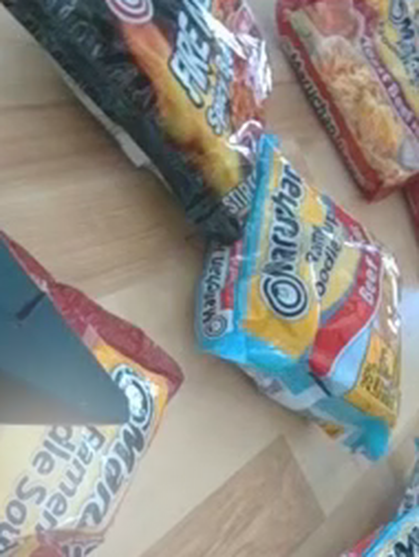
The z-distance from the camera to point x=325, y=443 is 0.347 meters.
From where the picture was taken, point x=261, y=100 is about 0.353 meters away.
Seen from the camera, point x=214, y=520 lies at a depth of 0.269 meters.
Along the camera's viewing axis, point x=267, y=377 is 0.303 meters out.
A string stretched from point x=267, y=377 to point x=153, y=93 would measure 0.120 meters.
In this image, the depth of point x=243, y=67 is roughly 0.341 meters.
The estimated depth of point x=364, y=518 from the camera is 0.346 meters.
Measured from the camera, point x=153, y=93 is 0.292 meters away.
